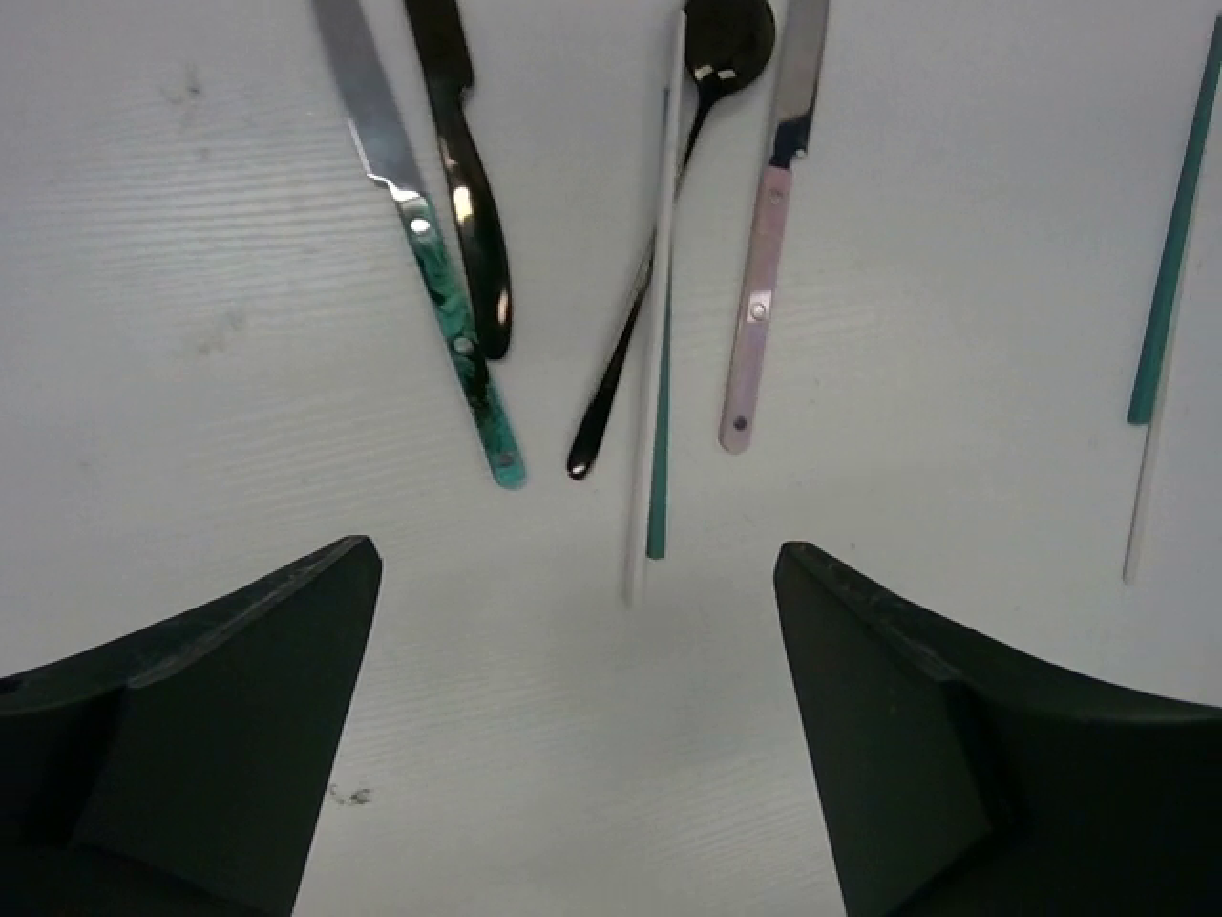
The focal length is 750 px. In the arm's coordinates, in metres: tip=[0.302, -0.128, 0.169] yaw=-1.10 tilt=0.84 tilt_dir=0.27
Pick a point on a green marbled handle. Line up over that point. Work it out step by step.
Green marbled handle: at (451, 308)
Where the gripper would land: (509, 489)
Error right in the image: about -0.022 m
Error up in the image: about 0.069 m
Image right, in the arm's axes = (cos(yaw), sin(yaw)) = (cos(-1.10), sin(-1.10)) = (0.454, -0.891)
Image up, in the arm's axes = (-sin(yaw), cos(yaw)) = (0.891, 0.454)
Move = error right * image right + error up * image up = -0.022 * (0.454, -0.891) + 0.069 * (0.891, 0.454) = (0.051, 0.051) m
Goal = tip + move = (0.302, -0.128) + (0.051, 0.051) = (0.353, -0.077) m
Length of the move = sqrt(0.051^2 + 0.051^2) = 0.072 m
Lined up already (within 0.02 m)? 0.072 >= 0.02, so no
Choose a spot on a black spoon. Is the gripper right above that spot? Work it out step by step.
Black spoon: at (623, 352)
Where the gripper would land: (509, 489)
Error right in the image: about 0.046 m
Error up in the image: about 0.054 m
Image right, in the arm's axes = (cos(yaw), sin(yaw)) = (cos(-1.10), sin(-1.10)) = (0.454, -0.891)
Image up, in the arm's axes = (-sin(yaw), cos(yaw)) = (0.891, 0.454)
Move = error right * image right + error up * image up = 0.046 * (0.454, -0.891) + 0.054 * (0.891, 0.454) = (0.069, -0.016) m
Goal = tip + move = (0.302, -0.128) + (0.069, -0.016) = (0.371, -0.144) m
Length of the move = sqrt(0.069^2 + (-0.016)^2) = 0.071 m
Lined up (within 0.02 m)? 0.071 >= 0.02, so no
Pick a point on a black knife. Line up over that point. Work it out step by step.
Black knife: at (470, 211)
Where the gripper would land: (509, 489)
Error right in the image: about -0.015 m
Error up in the image: about 0.105 m
Image right, in the arm's axes = (cos(yaw), sin(yaw)) = (cos(-1.10), sin(-1.10)) = (0.454, -0.891)
Image up, in the arm's axes = (-sin(yaw), cos(yaw)) = (0.891, 0.454)
Move = error right * image right + error up * image up = -0.015 * (0.454, -0.891) + 0.105 * (0.891, 0.454) = (0.087, 0.061) m
Goal = tip + move = (0.302, -0.128) + (0.087, 0.061) = (0.389, -0.067) m
Length of the move = sqrt(0.087^2 + 0.061^2) = 0.106 m
Lined up already (within 0.02 m)? 0.106 >= 0.02, so no
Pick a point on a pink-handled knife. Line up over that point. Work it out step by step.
Pink-handled knife: at (774, 249)
Where the gripper would land: (509, 489)
Error right in the image: about 0.107 m
Error up in the image: about 0.097 m
Image right, in the arm's axes = (cos(yaw), sin(yaw)) = (cos(-1.10), sin(-1.10)) = (0.454, -0.891)
Image up, in the arm's axes = (-sin(yaw), cos(yaw)) = (0.891, 0.454)
Move = error right * image right + error up * image up = 0.107 * (0.454, -0.891) + 0.097 * (0.891, 0.454) = (0.135, -0.051) m
Goal = tip + move = (0.302, -0.128) + (0.135, -0.051) = (0.437, -0.179) m
Length of the move = sqrt(0.135^2 + (-0.051)^2) = 0.144 m
Lined up already (within 0.02 m)? 0.144 >= 0.02, so no
